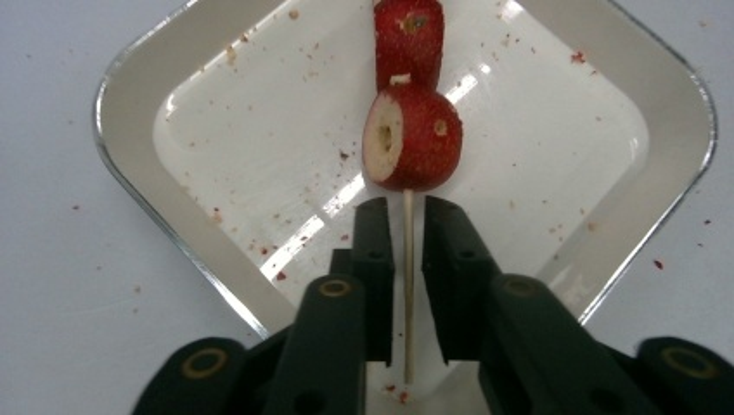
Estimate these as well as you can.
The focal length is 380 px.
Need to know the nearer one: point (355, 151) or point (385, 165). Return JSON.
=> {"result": "point (385, 165)"}
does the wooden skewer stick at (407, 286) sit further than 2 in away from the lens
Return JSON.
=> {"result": true}
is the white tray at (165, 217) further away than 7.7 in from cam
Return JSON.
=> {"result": false}
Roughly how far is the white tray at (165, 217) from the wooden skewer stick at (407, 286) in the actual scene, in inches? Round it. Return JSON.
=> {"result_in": 3}
